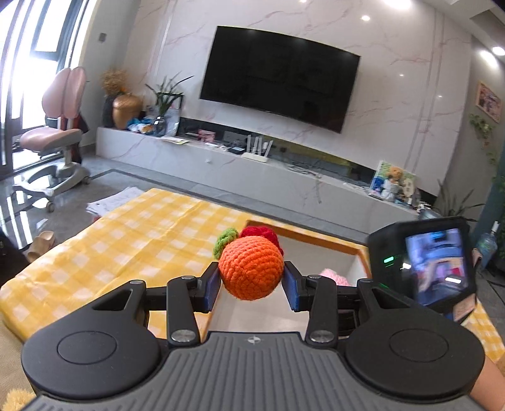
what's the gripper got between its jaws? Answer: it's got an orange crocheted ball with a bit of green on it.
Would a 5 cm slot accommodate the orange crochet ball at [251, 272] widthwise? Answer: Yes
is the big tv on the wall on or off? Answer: the tv looks off, since its screen is all black.
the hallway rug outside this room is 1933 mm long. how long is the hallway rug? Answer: the hallway rug is 1933 mm long.
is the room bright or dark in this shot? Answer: the room is bright, with daylight coming in on the left and ceiling lights on.
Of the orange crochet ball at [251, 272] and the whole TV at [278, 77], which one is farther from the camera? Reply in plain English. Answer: The whole TV, by depth.
